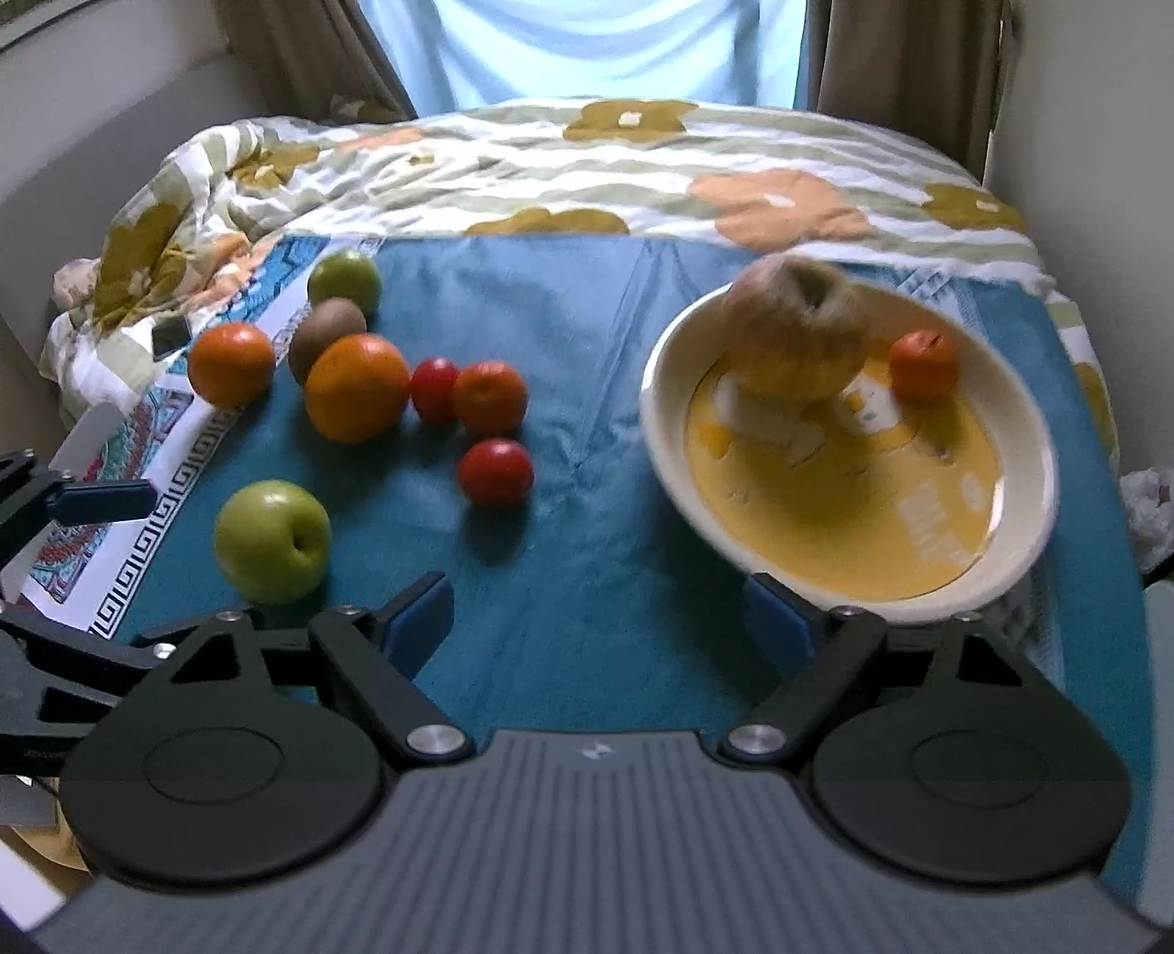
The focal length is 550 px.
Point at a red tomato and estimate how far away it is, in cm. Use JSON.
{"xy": [495, 472], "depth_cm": 23.2}
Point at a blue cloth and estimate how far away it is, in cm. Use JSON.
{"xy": [458, 54], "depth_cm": 131.9}
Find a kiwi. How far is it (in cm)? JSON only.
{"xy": [332, 319], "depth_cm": 28.9}
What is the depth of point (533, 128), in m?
1.07
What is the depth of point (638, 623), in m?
0.20
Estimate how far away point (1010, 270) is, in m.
0.59
